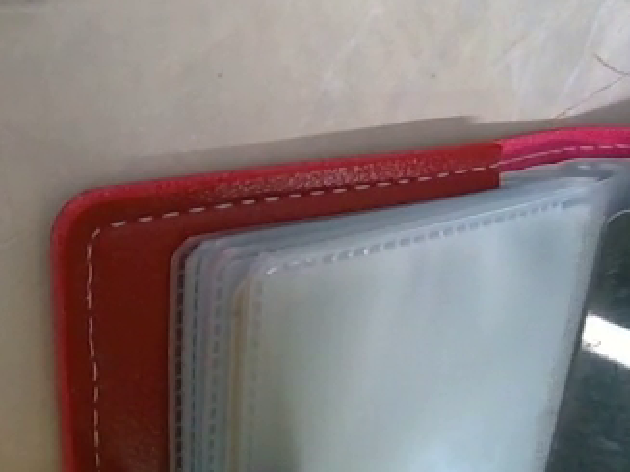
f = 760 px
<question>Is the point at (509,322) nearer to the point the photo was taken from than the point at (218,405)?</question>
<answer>Nope.</answer>
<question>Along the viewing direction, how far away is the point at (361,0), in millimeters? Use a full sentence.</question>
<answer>Seen from the camera, the point at (361,0) lies at a depth of 86 millimetres.</answer>
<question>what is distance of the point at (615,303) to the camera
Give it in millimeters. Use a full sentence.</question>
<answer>Measured from the camera, the point at (615,303) is 117 millimetres away.</answer>
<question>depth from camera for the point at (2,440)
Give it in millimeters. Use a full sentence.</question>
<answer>The point at (2,440) has a depth from the camera of 78 millimetres.</answer>
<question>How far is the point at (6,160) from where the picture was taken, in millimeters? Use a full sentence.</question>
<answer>From the viewpoint of this photo, the point at (6,160) is 69 millimetres away.</answer>
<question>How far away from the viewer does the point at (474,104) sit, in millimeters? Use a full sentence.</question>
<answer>The point at (474,104) is at a depth of 102 millimetres.</answer>
